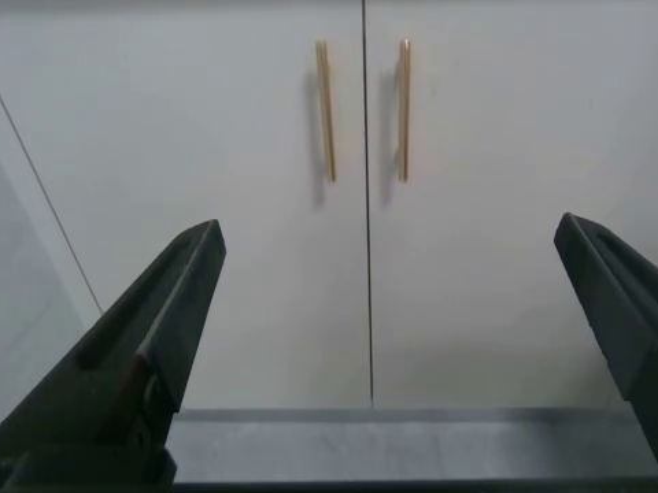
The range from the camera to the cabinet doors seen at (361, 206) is 51.5 cm.
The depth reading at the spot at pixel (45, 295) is 58.6 cm.
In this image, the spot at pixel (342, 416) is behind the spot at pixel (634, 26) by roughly 42.6 cm.
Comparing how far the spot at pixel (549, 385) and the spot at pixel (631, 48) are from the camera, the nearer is the spot at pixel (631, 48).
